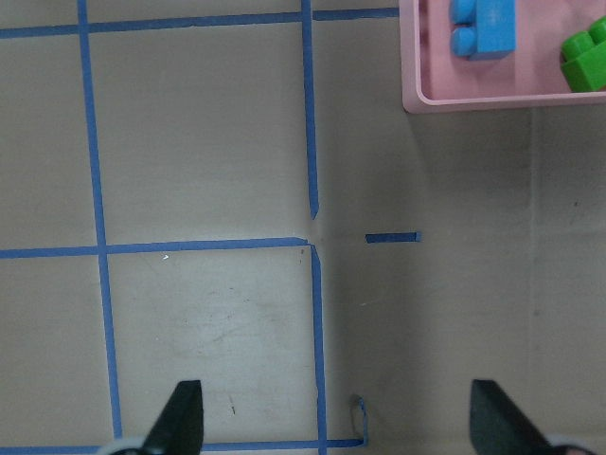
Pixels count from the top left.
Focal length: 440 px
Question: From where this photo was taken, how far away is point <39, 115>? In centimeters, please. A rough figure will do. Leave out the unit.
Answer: 48

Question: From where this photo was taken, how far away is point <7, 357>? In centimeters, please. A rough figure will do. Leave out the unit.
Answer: 51

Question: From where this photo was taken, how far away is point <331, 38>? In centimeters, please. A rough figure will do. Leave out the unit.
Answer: 47

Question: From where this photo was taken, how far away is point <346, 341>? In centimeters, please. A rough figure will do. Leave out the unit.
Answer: 50

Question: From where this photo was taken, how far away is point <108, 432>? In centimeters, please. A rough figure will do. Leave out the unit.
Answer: 52

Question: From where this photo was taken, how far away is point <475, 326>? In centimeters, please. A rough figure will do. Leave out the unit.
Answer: 50

